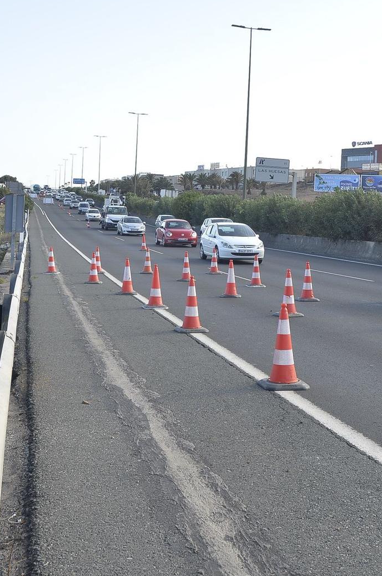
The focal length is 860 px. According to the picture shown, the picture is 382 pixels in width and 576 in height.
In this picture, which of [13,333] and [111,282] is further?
[111,282]

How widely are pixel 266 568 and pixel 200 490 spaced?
3.91 feet

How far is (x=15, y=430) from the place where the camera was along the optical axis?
274 inches

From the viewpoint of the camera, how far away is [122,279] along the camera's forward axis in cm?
2136

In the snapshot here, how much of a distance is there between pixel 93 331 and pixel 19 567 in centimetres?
805

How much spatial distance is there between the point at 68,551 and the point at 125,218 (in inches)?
1949

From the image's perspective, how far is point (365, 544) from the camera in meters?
4.53

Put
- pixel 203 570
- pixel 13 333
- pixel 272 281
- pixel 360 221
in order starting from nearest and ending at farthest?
pixel 203 570
pixel 13 333
pixel 272 281
pixel 360 221

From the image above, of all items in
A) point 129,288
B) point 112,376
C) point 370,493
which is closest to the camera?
point 370,493

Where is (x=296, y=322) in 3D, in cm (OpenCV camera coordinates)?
(168, 54, 1380)

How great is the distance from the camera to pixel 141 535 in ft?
15.2

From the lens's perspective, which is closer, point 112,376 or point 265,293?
point 112,376

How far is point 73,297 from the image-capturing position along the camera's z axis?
16997 millimetres

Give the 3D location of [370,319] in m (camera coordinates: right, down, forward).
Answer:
(2.98, 0.52, 14.32)

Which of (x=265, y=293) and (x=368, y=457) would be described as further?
(x=265, y=293)

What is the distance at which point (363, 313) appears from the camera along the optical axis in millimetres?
15132

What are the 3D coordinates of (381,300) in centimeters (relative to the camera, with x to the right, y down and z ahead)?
(392, 25, 1766)

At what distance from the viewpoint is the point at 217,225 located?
29.3 m

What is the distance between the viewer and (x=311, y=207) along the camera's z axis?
41.2 meters

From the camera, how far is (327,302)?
1719 centimetres

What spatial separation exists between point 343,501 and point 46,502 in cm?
175

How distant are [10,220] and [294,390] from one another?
11275mm

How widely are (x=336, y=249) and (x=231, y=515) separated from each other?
33.3 meters
